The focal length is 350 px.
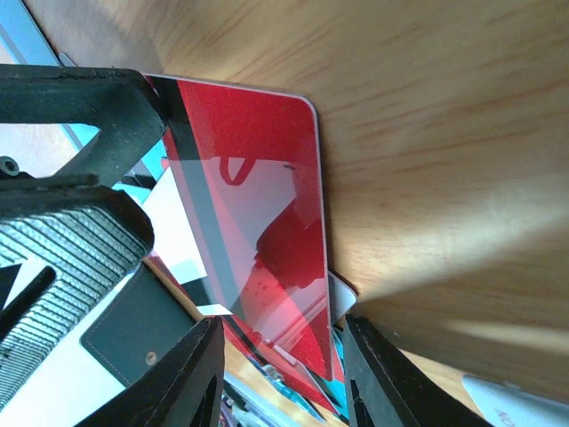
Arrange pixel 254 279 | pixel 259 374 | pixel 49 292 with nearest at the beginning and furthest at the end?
pixel 49 292 < pixel 254 279 < pixel 259 374

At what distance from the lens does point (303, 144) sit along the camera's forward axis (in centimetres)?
6.1

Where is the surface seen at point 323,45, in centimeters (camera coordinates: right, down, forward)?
(0.6, -2.2, 4.7)

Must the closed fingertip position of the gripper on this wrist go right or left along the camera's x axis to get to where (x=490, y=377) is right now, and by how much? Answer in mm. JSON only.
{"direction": "right", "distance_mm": 42}

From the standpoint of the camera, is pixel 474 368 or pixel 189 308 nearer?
pixel 474 368

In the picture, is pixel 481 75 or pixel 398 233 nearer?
pixel 481 75

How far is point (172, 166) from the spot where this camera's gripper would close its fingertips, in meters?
0.057

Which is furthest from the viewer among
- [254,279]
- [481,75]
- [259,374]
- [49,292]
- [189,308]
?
[189,308]

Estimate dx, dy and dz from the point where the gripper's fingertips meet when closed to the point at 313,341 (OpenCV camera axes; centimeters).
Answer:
(1.0, 0.9, 1.9)

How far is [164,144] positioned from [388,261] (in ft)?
0.222

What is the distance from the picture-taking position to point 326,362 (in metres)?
0.121

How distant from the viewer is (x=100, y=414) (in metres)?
0.052

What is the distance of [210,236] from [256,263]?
0.021 meters

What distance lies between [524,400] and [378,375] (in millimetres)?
30

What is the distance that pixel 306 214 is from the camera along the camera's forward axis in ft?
0.242

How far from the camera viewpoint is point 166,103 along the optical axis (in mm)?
84

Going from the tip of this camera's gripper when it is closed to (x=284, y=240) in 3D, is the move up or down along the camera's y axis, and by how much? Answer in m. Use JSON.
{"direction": "up", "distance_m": 0.027}

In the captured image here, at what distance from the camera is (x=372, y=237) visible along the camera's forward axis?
6.7 cm

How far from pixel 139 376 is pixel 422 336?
221 mm

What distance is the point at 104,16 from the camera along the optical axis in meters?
0.079

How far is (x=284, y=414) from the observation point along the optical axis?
1.056 ft

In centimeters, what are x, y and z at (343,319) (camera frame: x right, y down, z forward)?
(1.7, 3.0, 9.6)

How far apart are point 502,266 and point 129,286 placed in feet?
0.842

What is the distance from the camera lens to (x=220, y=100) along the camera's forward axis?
0.069m

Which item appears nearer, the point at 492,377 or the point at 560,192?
the point at 560,192

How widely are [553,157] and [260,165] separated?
0.162 feet

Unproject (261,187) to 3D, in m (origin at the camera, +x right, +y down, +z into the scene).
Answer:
(-0.004, -0.005, 0.078)
